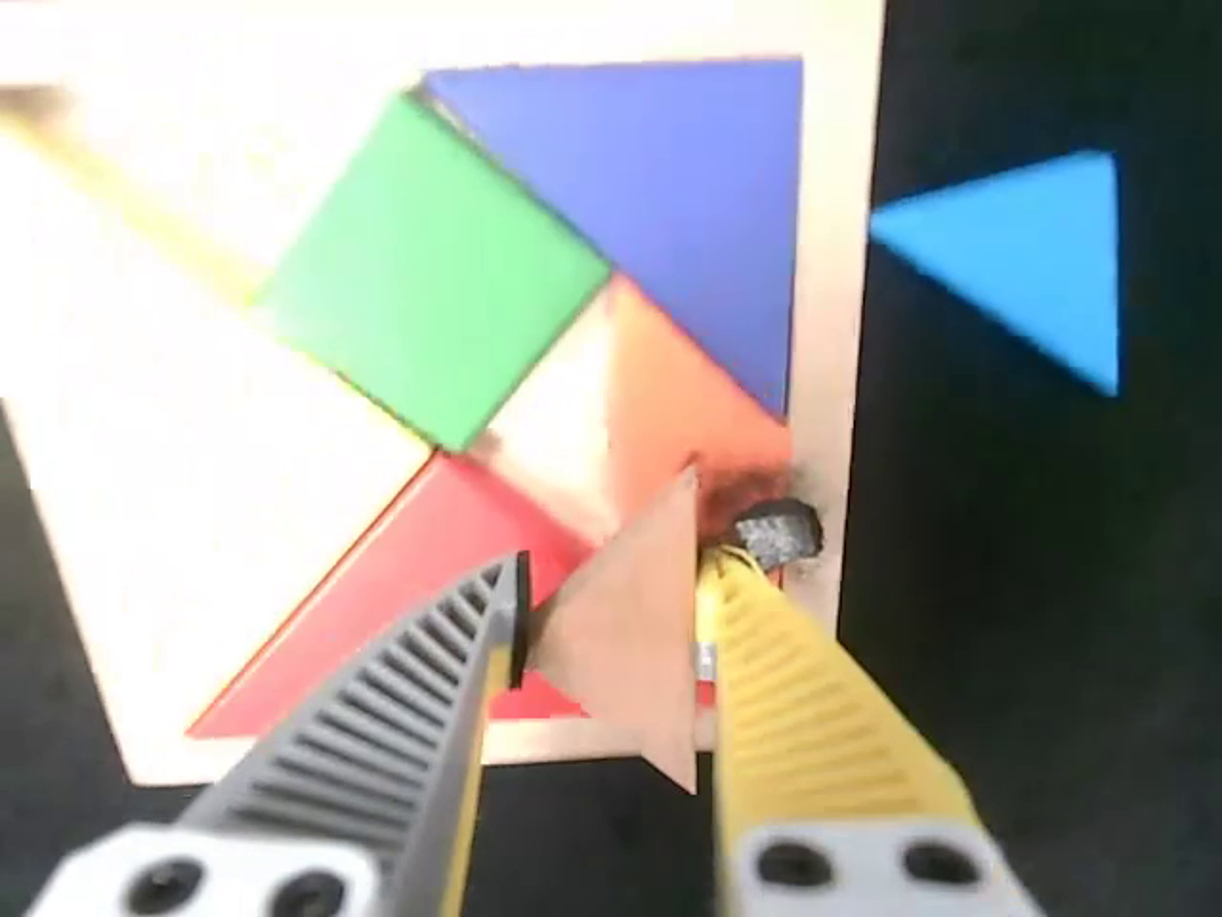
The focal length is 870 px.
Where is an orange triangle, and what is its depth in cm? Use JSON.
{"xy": [676, 411], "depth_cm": 12.6}
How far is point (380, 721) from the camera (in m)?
0.091
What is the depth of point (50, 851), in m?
0.159
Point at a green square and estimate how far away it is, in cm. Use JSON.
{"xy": [430, 266], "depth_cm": 11.9}
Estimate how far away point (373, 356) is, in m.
0.123
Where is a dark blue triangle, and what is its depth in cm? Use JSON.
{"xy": [669, 201], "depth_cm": 11.2}
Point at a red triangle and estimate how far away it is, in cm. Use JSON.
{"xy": [392, 595], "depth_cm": 13.6}
